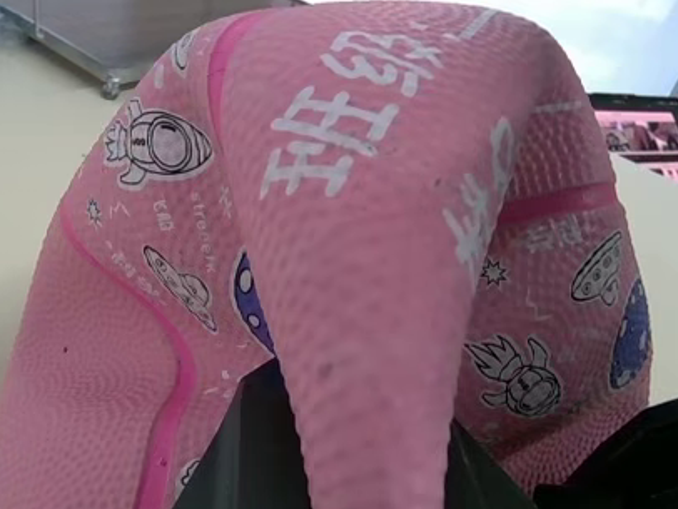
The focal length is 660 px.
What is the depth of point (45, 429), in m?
0.125
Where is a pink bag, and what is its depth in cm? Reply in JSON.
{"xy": [403, 161], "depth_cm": 6.5}
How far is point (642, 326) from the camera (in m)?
0.118
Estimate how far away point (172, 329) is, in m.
0.125
